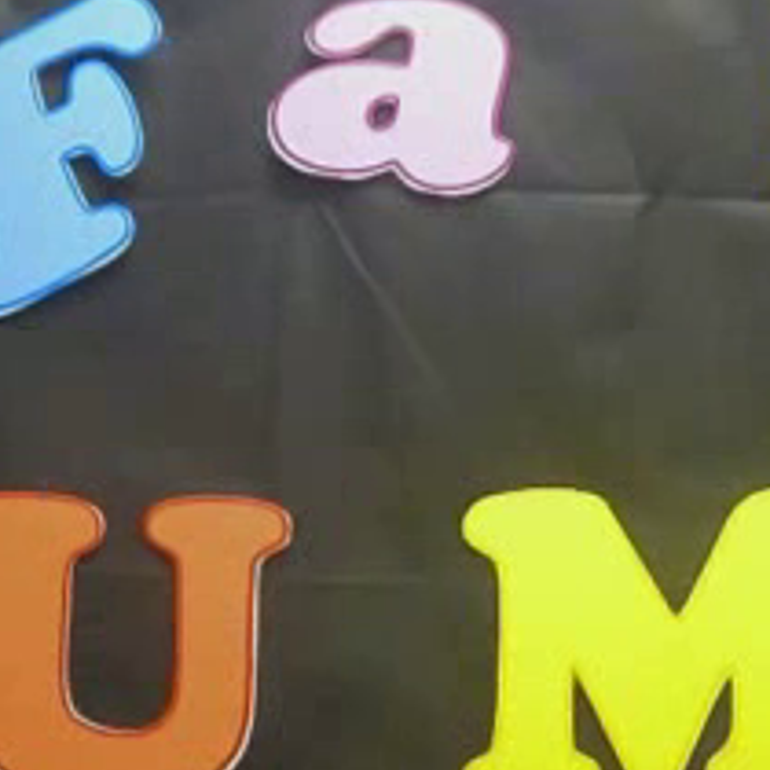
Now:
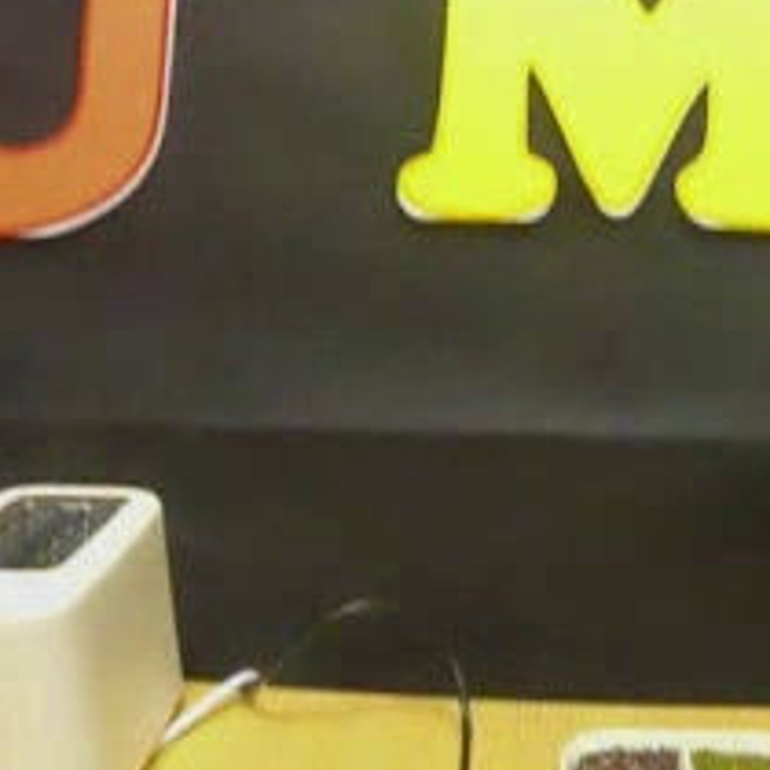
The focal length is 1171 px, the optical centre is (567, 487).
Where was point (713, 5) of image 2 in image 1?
[733, 602]
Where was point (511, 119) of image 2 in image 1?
[559, 720]
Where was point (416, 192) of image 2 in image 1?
out of view
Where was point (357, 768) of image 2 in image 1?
out of view
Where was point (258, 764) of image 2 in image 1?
out of view
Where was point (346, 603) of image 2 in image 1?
out of view
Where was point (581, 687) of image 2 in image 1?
out of view
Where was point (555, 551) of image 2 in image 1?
out of view
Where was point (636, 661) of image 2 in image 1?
out of view
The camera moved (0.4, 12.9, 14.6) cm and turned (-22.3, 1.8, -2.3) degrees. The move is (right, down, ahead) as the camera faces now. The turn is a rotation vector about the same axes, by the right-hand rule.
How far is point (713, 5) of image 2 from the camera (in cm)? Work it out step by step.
Same point in image 1: (733, 602)
Lens distortion: too large to triangulate
Depth by eye ≈ 76.7 cm
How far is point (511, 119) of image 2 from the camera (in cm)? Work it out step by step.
Same point in image 1: (559, 720)
Lens distortion: too large to triangulate
Depth by eye ≈ 78.5 cm
